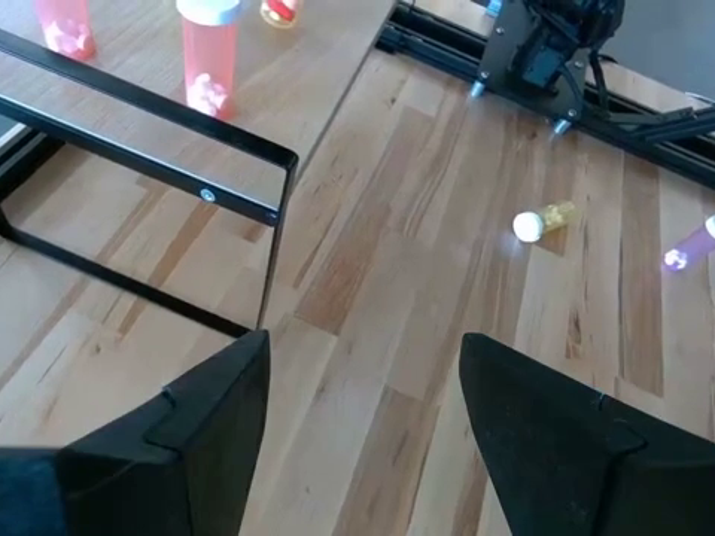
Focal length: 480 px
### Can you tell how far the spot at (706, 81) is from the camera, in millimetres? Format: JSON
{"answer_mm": 2398}

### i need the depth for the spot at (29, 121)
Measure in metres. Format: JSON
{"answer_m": 0.227}

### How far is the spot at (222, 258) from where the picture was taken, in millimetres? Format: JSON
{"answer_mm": 370}

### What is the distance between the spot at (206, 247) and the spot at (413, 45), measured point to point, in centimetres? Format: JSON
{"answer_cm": 36.2}

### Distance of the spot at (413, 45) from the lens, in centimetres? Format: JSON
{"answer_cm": 56.6}

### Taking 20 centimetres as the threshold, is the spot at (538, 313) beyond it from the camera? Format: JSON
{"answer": true}

